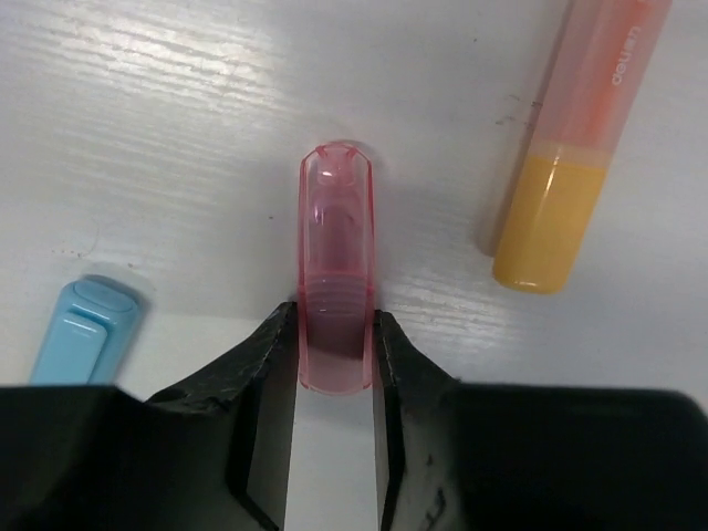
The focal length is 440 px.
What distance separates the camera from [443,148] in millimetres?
131

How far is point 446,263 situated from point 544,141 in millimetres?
48

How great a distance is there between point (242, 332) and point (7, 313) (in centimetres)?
7.8

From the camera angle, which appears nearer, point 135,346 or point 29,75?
point 29,75

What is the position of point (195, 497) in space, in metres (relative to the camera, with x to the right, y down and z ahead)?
(-0.021, 0.031, 0.058)

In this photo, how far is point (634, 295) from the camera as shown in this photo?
157 millimetres

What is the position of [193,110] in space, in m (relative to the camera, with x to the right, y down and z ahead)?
(-0.045, -0.045, 0.122)

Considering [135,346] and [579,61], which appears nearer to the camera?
[579,61]

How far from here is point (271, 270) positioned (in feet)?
0.470

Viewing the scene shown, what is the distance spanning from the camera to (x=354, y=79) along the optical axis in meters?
0.121

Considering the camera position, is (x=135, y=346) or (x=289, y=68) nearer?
(x=289, y=68)

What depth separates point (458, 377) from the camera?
0.547 ft

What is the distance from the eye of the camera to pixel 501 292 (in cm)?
15.3

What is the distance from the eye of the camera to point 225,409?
62 millimetres

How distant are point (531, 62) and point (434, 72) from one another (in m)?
0.028

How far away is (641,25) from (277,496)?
148 millimetres

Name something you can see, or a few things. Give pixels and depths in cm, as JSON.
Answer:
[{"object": "orange highlighter", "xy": [575, 143], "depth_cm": 11.8}]

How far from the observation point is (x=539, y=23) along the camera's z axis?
0.119m
